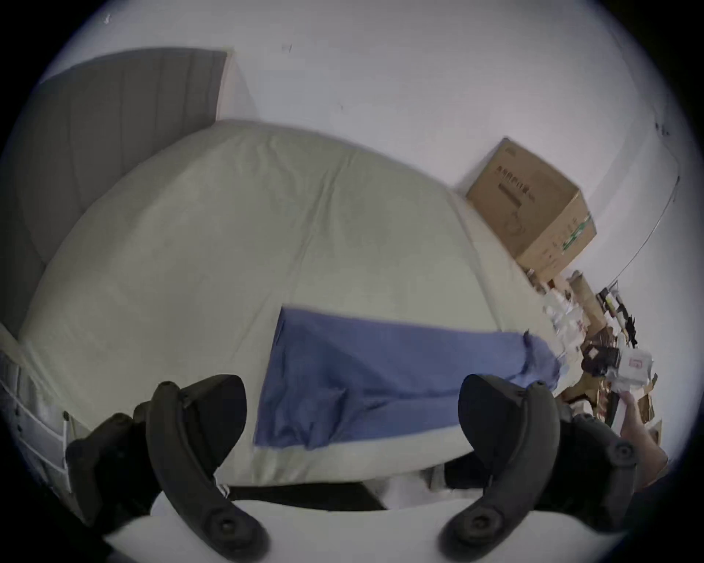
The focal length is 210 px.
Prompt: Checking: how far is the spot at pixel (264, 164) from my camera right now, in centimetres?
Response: 46.9

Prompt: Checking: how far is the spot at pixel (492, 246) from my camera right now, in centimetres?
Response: 75.1

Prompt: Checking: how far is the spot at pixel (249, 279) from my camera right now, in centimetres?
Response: 26.4

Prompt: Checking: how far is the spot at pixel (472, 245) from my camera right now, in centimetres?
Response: 63.3

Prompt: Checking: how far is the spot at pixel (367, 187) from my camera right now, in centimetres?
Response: 58.1

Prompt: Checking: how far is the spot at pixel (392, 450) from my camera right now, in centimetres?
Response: 18.9

